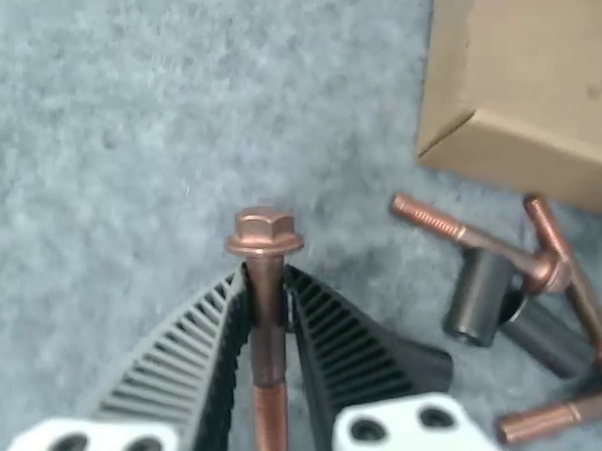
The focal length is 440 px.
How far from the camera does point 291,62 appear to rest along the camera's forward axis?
16.1 centimetres

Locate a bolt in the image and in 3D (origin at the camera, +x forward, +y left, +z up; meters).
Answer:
(265,231), at (0.117, 0.009, -0.002)

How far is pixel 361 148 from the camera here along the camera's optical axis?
0.530 feet

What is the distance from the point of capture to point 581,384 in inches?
6.41

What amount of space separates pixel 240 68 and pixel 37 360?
0.114 m

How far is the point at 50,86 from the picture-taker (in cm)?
14.3

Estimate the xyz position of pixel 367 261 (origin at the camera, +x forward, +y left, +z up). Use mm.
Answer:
(155, -23, -13)

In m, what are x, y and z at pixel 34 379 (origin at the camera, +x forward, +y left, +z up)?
(0.128, 0.077, -0.045)

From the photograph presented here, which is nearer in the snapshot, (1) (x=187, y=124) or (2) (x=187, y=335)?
(2) (x=187, y=335)

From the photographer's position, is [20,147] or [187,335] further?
[20,147]

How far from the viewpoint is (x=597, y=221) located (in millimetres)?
173

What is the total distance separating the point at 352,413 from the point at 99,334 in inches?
3.62

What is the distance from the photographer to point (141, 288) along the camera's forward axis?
13.9 centimetres

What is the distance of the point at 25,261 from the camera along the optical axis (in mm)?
135

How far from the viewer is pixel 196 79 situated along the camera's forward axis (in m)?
0.153

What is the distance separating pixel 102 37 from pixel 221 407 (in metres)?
0.126

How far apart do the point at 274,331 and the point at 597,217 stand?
137 mm
